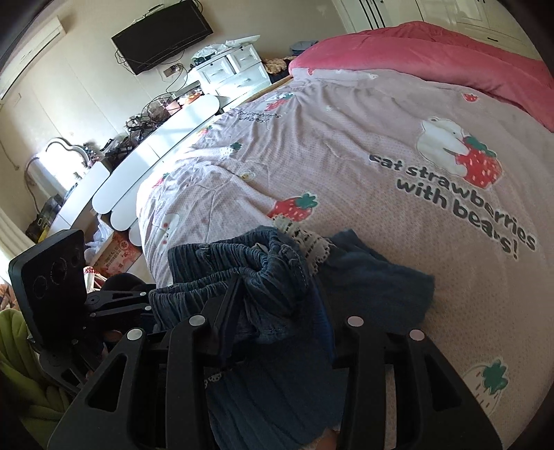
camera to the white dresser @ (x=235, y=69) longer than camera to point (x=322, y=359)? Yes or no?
Yes.

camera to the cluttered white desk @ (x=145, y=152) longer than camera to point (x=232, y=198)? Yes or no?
Yes.

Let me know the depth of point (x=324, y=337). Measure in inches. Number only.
3.1

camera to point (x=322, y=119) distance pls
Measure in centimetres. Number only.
40.7

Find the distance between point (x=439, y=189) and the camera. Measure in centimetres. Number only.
19.0

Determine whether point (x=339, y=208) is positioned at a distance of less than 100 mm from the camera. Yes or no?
No.

